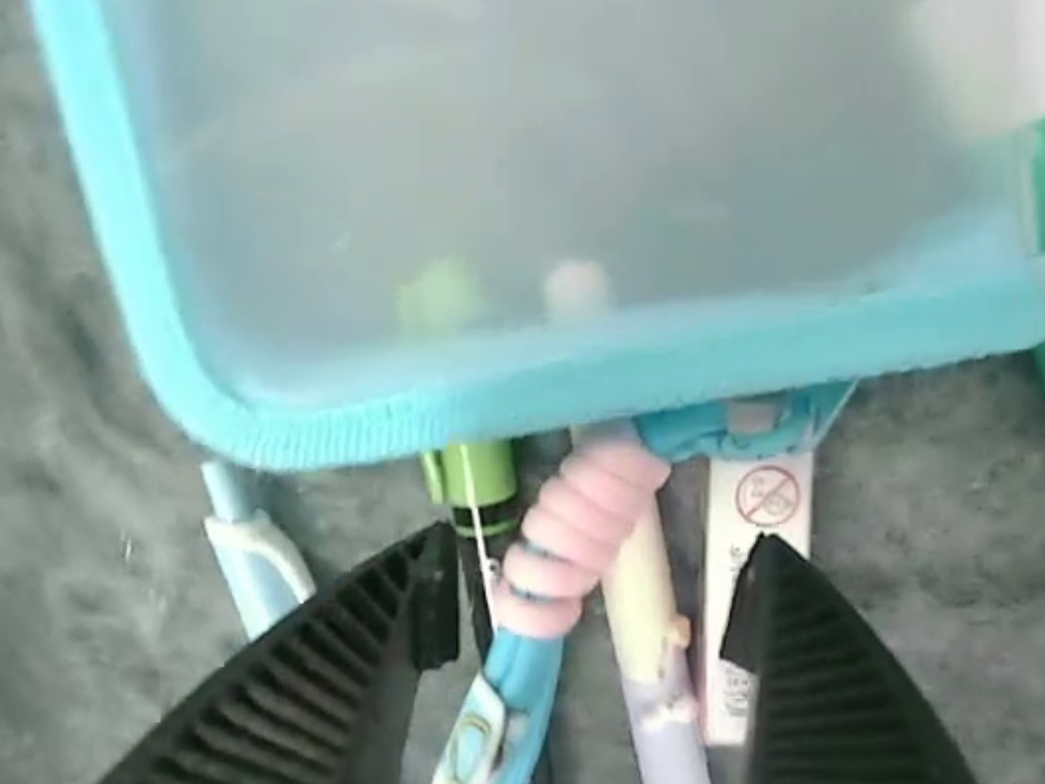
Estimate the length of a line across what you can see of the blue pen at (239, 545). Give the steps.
Real span ≈ 1.3 cm
Edge pixels: (216, 555), (281, 529)
Apparent span = √((281 − 216)² + (555 − 529)²) = 70 px
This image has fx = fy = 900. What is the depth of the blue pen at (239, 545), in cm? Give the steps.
Depth = focal length × real span / apparent span = 900 × 1.3 / 70 = 16.7 cm
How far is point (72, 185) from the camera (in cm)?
16.1
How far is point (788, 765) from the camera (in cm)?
8.7
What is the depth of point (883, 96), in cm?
13.8
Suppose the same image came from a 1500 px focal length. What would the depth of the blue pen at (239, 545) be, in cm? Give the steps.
Depth = focal length × real span / apparent span = 1500 × 1.3 / 70 = 27.9 cm
